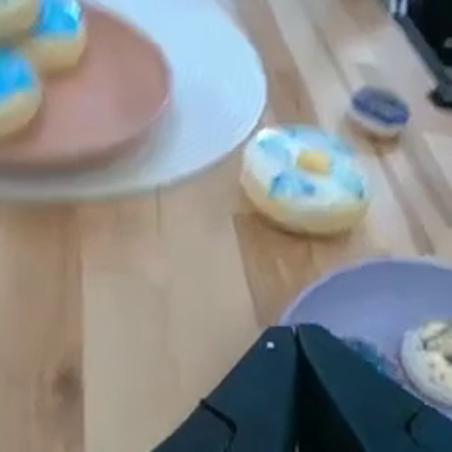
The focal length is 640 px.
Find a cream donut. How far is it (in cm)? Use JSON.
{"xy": [303, 179], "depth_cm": 37.4}
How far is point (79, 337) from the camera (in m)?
0.295
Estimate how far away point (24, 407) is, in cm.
26.4
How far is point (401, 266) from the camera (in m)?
0.352
